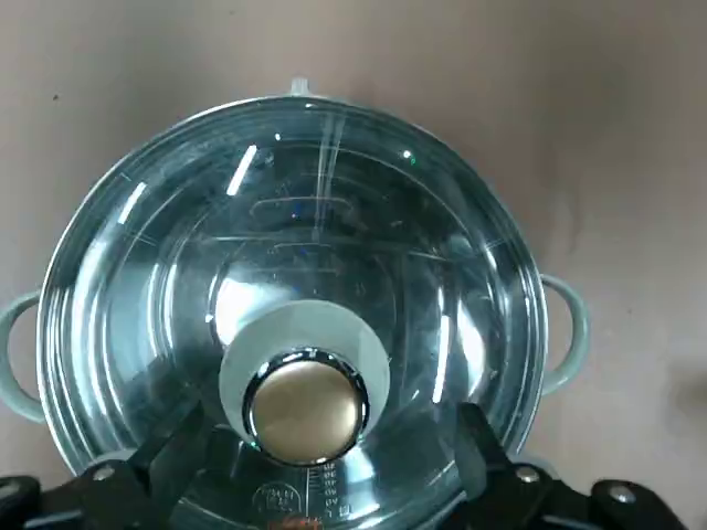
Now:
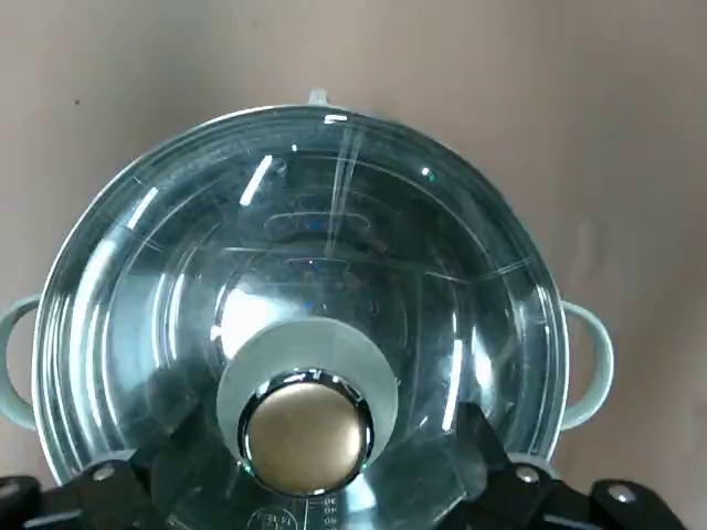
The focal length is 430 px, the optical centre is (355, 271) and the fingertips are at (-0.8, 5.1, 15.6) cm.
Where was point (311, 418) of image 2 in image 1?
[310, 394]
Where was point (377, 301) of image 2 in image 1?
[364, 282]
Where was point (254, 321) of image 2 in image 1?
[248, 307]
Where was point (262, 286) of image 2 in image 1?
[253, 273]
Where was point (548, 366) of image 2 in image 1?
[529, 336]
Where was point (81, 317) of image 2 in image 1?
[80, 312]
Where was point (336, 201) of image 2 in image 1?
[321, 187]
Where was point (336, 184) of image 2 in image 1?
[320, 171]
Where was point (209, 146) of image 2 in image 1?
[196, 139]
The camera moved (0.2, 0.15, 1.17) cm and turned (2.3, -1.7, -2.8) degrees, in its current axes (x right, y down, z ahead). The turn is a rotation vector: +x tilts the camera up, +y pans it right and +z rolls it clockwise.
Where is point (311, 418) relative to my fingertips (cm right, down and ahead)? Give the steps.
In image 1: (310, 394)
Lens distortion: small
Corrected for the turn = (310, 394) rotated by (-2.3, 1.7, 2.8) degrees = (316, 410)
Disparity in y = 410 − 418 = -8 px, too small to triangulate
Depth ≈ 13.0 cm
Right of the camera = (x − centre x) × depth ÷ focal length = (311 − 355) × 13.0 ÷ 430 = -1.3 cm
Down from the camera = (y − centre y) × depth ÷ focal length = (418 − 271) × 13.0 ÷ 430 = 4.4 cm
From the fingertips = (right, down, depth) − fingertips = (-1.3, 4.4, 13.0) − (-0.8, 5.1, 15.6) = (-0.5, -0.7, -2.6) cm
Between the fingers? maybe
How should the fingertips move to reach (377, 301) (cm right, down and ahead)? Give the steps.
In image 1: (364, 282)
Lens distortion: small
Corrected for the turn = (364, 282) rotated by (-2.3, 1.7, 2.8) degrees = (376, 300)
Disparity in x = 376 − 377 = -1 px, too small to triangulate
Depth ≈ 21.3 cm
Right of the camera = (x − centre x) × depth ÷ focal length = (377 − 355) × 21.3 ÷ 430 = 1.1 cm
Down from the camera = (y − centre y) × depth ÷ focal length = (301 − 271) × 21.3 ÷ 430 = 1.5 cm
From the fingertips = (right, down, depth) − fingertips = (1.1, 1.5, 21.3) − (-0.8, 5.1, 15.6) = (1.9, -3.6, 5.7) cm
Between the fingers? no
